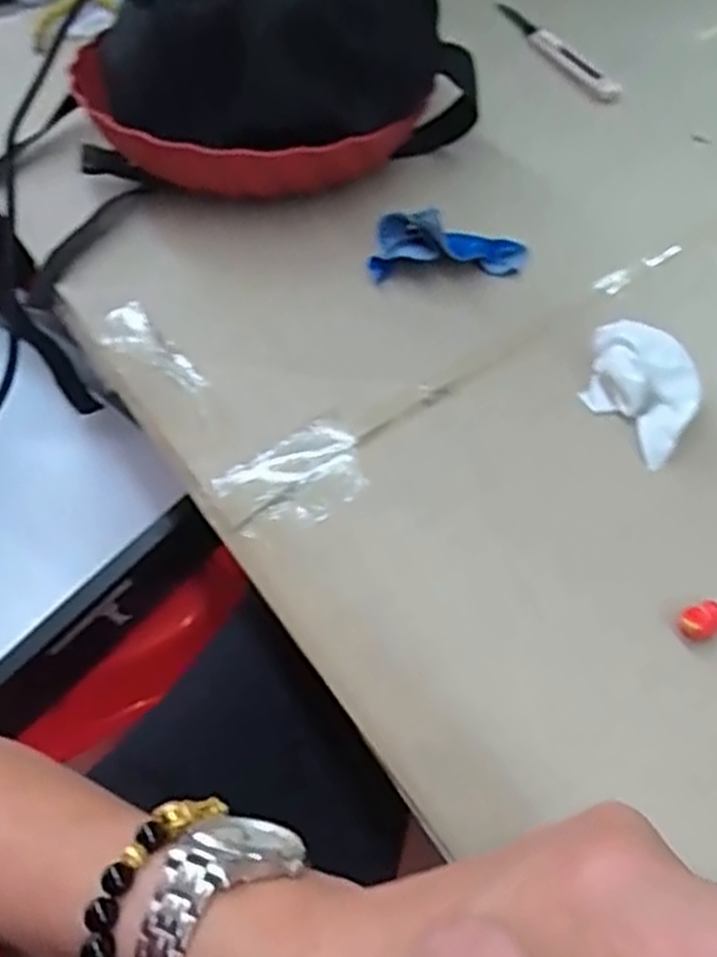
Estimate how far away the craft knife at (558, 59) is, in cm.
63.8
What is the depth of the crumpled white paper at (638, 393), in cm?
39.4
